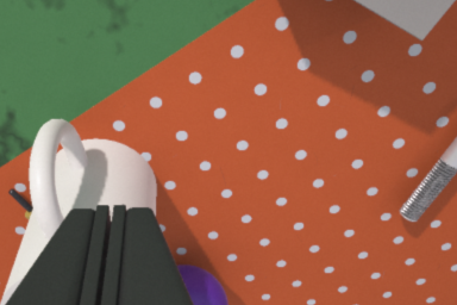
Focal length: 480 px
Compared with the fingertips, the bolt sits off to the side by 16.4 centimetres right.
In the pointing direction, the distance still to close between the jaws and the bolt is 15.0 centimetres.
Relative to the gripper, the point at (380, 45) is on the right.
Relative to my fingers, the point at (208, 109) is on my right.
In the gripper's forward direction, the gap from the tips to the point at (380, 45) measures 16.4 centimetres.
